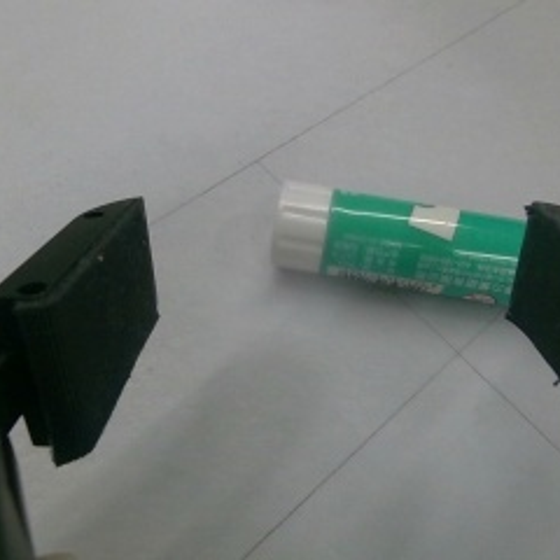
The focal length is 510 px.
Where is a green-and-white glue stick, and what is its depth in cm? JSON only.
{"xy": [423, 248], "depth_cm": 14.0}
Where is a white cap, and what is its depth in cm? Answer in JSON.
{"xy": [306, 199], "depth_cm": 14.3}
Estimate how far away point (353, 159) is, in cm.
18.1
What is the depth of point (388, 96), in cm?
19.8
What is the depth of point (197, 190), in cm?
17.1
